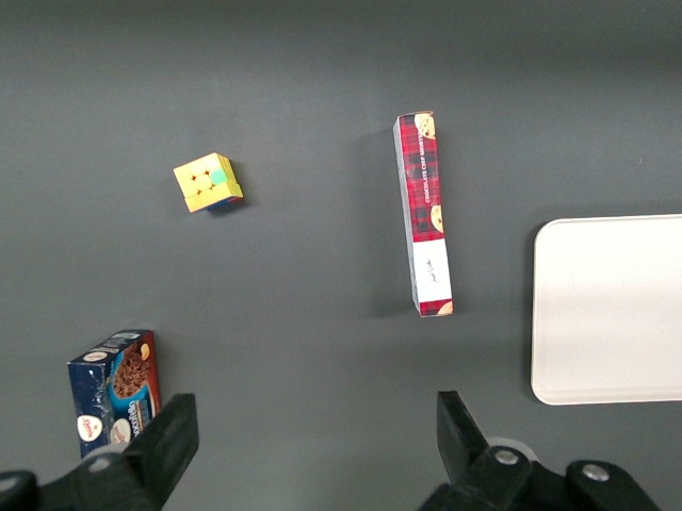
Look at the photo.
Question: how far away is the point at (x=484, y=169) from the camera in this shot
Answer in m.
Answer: About 0.553 meters.

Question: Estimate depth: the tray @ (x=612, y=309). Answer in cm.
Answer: About 57.6 centimeters.

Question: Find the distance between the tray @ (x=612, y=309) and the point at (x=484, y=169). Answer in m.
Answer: About 0.269 meters.

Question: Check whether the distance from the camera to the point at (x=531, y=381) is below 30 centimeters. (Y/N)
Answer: N.

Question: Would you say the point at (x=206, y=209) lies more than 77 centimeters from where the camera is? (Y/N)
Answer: N.

